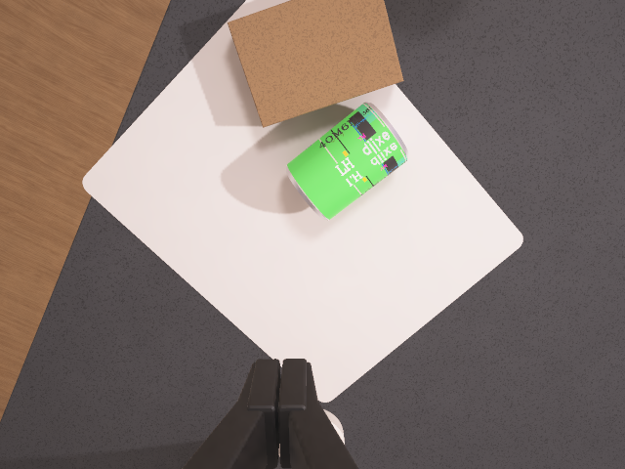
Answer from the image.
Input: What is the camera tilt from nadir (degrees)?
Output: 16
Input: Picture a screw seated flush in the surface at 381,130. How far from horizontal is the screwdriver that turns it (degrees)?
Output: 76
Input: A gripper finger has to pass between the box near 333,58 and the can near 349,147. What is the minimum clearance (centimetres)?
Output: 0.8
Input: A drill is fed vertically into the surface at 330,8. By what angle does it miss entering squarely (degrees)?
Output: 0
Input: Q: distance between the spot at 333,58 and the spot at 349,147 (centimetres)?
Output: 8.8
